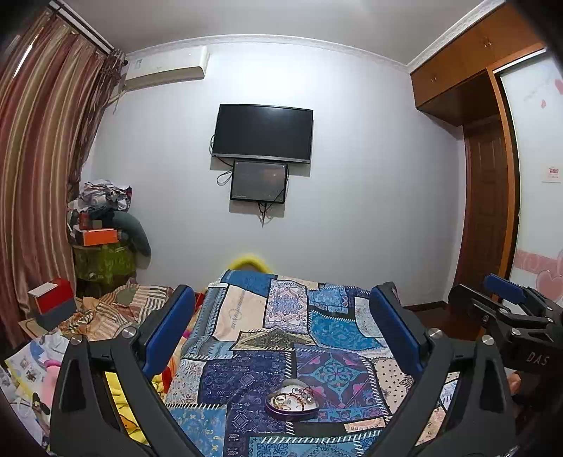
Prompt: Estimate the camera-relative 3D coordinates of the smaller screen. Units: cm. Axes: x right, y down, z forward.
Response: (-16.9, -32.2, 150.7)

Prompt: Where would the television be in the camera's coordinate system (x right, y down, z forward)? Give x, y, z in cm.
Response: (-14.9, -68.1, 147.6)

